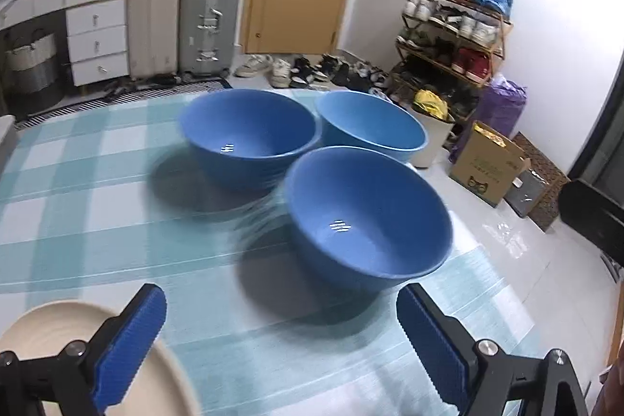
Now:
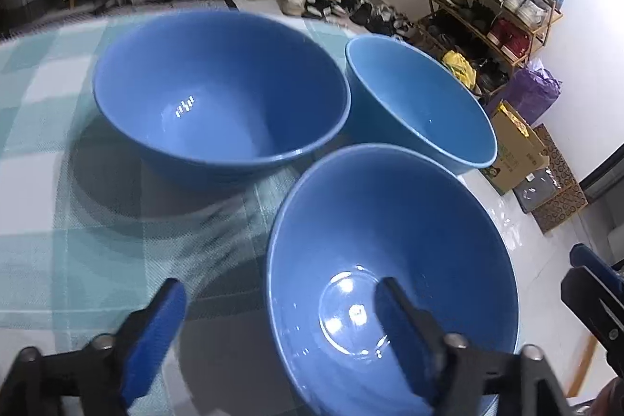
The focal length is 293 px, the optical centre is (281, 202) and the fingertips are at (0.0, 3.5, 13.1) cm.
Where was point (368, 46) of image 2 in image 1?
[331, 97]
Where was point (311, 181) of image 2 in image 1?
[301, 166]
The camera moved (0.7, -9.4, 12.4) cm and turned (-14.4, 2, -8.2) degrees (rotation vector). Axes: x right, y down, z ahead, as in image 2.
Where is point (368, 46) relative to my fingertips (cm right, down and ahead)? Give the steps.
Match in image 1: (331, 97)
Lens distortion: too large to triangulate
Depth by eye ≈ 24.4 cm
Right of the camera ≈ 8.3 cm
Down from the camera ≈ -15.0 cm
Offset = (right, down, depth) − fingertips = (8.3, -15.0, 24.4) − (0.0, 3.5, 13.1) = (8.3, -18.5, 11.3) cm
Between the fingers? no
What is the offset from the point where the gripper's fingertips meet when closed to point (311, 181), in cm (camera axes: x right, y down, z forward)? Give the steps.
Match in image 1: (301, 166)
Lens distortion: small
Without the rotation = (301, 166) rotated by (14.4, -2, 8.2) degrees = (302, 90)
Disparity in y = 90 − 181 = -91 px
Pixels from centre = 90 − 202 = -112 px
Depth = (focal length × move down − pixels from centre × move ahead) / disparity = (293 × (-9.4) − (-112) × 12.4) / (-91) = (-2754.2 − (-1388.8)) / (-91) = -1365.4 / (-91) = 15.0 cm
Right of the camera = (x − centre x) × depth / focal length = (311 − 281) × 15.0 / 293 = 1.5 cm
Down from the camera = (y − centre y) × depth / focal length = (181 − 202) × 15.0 / 293 = -1.1 cm
Offset = (right, down, depth) − fingertips = (1.5, -1.1, 15.0) − (0.0, 3.5, 13.1) = (1.5, -4.6, 1.9) cm
Between the fingers? no
